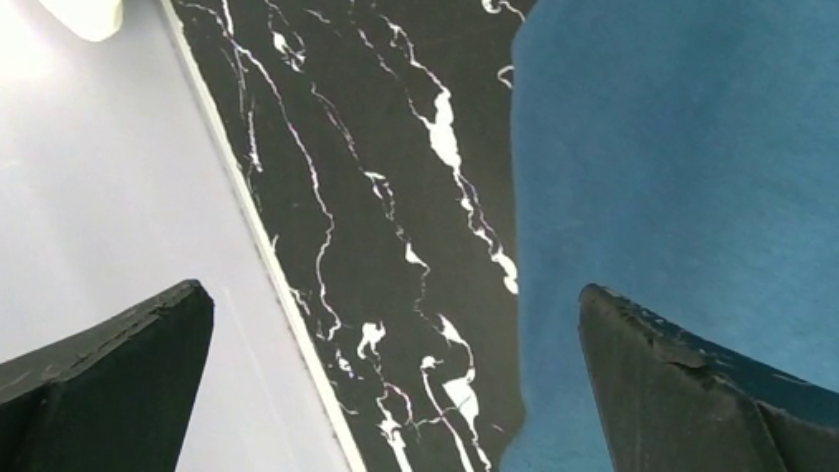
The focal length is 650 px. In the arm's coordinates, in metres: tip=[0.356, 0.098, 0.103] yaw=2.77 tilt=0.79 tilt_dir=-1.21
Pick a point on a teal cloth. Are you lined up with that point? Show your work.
Teal cloth: at (722, 62)
Spot straight below the gripper: (523, 221)
Error right in the picture ≈ 0.049 m
Error up in the picture ≈ 0.052 m
Picture right, in the arm's axes = (cos(yaw), sin(yaw)) = (cos(2.77), sin(2.77)) = (-0.932, 0.363)
Picture up, in the arm's axes = (-sin(yaw), cos(yaw)) = (-0.363, -0.932)
Move = error right × picture right + error up × picture up = 0.049 × (-0.932, 0.363) + 0.052 × (-0.363, -0.932) = (-0.065, -0.031) m
Target = tip + move = (0.356, 0.098) + (-0.065, -0.031) = (0.291, 0.067) m
Length of the move = √((-0.065)² + (-0.031)²) = 0.072 m
Lined up (within 0.02 m)? 0.072 ≥ 0.02, so no
